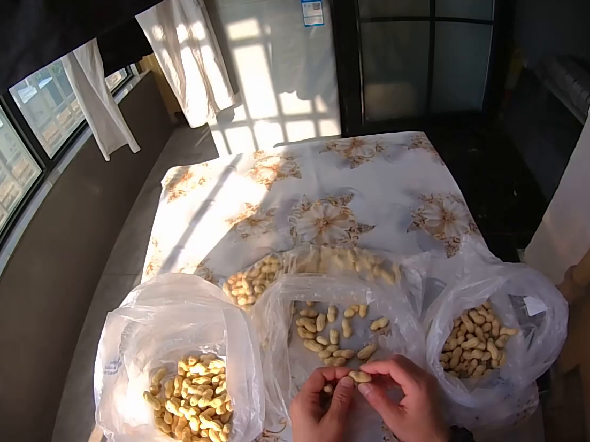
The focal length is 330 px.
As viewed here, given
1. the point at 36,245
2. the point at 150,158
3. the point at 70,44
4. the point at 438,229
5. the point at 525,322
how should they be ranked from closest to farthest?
the point at 70,44, the point at 525,322, the point at 438,229, the point at 36,245, the point at 150,158

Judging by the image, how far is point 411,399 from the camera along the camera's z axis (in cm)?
29.6

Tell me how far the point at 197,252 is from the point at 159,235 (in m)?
0.107

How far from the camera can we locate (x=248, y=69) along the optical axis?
3.549ft

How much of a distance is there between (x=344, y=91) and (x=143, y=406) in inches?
48.18

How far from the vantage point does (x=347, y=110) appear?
1271 millimetres

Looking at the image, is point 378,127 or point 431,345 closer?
point 431,345

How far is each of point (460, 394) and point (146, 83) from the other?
209.2 centimetres

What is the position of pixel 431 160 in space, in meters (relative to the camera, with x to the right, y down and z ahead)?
(0.286, -0.130, 0.641)

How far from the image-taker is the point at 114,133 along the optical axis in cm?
97.4

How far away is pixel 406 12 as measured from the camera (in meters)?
0.996

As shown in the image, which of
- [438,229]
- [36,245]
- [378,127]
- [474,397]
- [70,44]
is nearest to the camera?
[70,44]

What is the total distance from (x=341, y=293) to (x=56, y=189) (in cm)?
122.3

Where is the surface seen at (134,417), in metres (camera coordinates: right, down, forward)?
(-0.212, 0.256, 0.336)

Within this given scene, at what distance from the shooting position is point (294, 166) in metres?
0.677

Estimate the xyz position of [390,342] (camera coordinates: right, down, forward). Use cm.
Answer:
(13.0, 16.1, 40.4)

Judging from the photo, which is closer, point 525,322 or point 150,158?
point 525,322

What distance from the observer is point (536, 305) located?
359 millimetres

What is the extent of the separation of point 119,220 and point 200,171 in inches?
37.75

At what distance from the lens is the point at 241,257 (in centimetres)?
53.7

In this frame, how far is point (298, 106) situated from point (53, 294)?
1161 mm

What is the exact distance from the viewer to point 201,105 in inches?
41.44

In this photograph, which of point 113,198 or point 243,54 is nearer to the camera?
point 243,54
